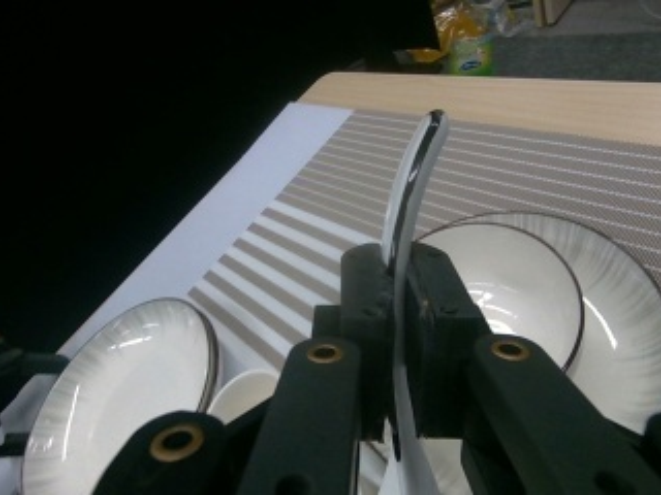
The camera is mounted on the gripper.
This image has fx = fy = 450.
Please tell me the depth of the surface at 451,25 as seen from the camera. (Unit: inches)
Roughly 69.8 inches.
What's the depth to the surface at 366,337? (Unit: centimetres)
8.0 centimetres or so.
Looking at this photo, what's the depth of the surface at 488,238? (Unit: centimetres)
Looks like 25.1 centimetres.
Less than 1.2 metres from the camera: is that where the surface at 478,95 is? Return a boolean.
true
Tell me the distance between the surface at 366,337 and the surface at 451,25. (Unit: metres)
About 1.979 metres.
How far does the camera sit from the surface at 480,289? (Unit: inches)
Looks like 10.8 inches.
